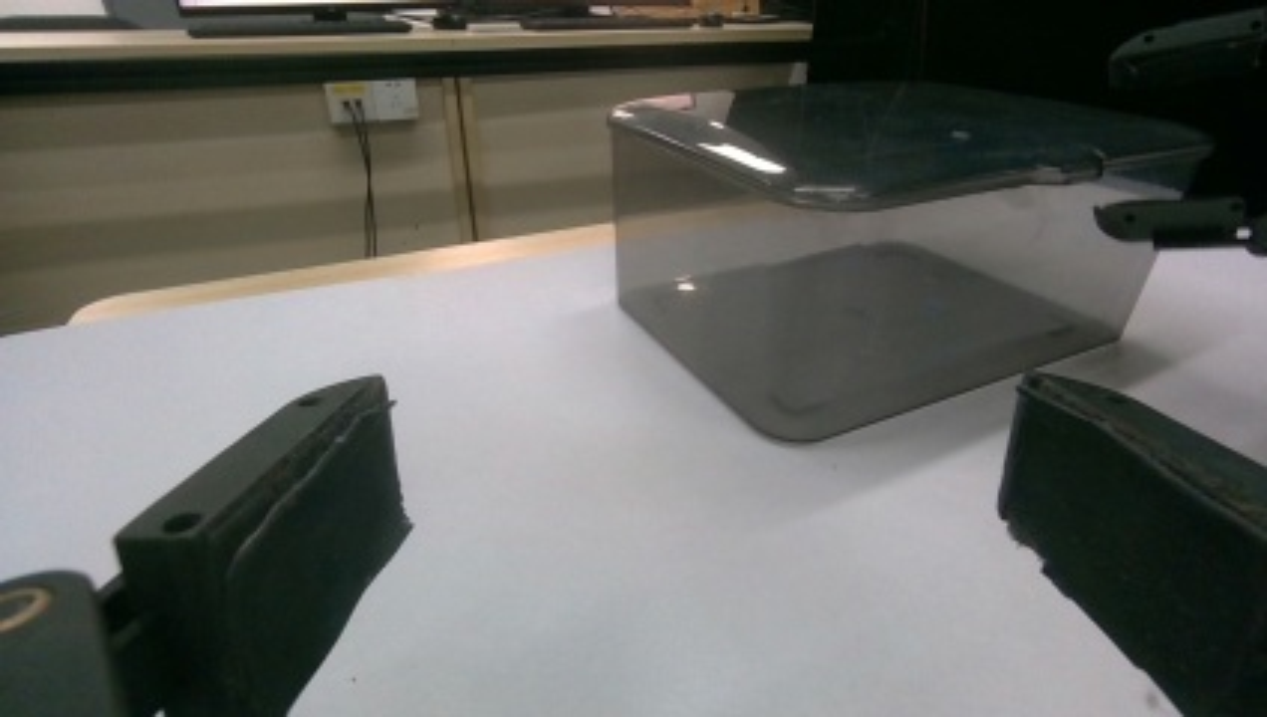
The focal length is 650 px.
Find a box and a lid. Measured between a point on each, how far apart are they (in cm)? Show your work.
Box: pixel (868, 261), depth ≈ 21.8 cm
Lid: pixel (868, 144), depth ≈ 24.3 cm
Offset across the image ≈ 4.9 cm
Depth offset = 24.3 − 21.8 = 2.5 cm
Total distance = √(offset across the image² + depth offset²) = √(4.9² + 2.5²) = 5.5 cm
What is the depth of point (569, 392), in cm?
28.5
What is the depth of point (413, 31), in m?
1.417
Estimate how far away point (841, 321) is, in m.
0.228
